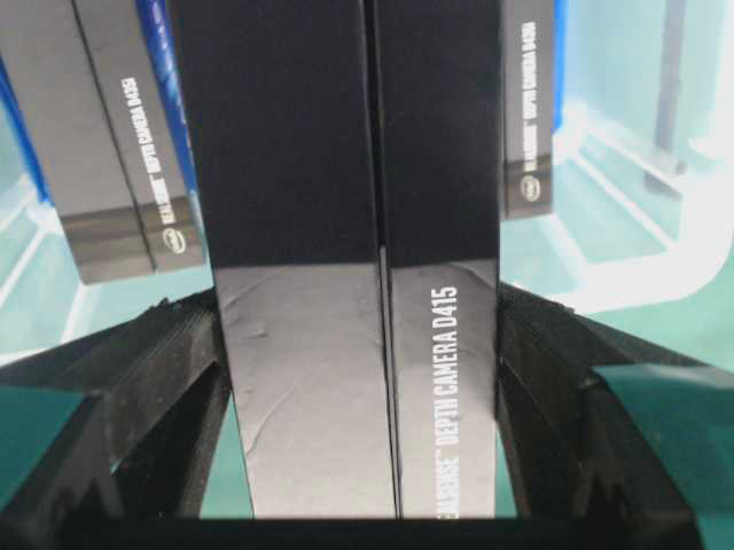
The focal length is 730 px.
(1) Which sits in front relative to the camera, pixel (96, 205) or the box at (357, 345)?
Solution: the box at (357, 345)
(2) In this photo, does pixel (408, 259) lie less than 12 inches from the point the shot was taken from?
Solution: yes
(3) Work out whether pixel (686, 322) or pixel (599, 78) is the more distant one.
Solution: pixel (686, 322)
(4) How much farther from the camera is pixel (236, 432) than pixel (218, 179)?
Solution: 15.0 inches
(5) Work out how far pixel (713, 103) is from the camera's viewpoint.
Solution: 10.4 inches
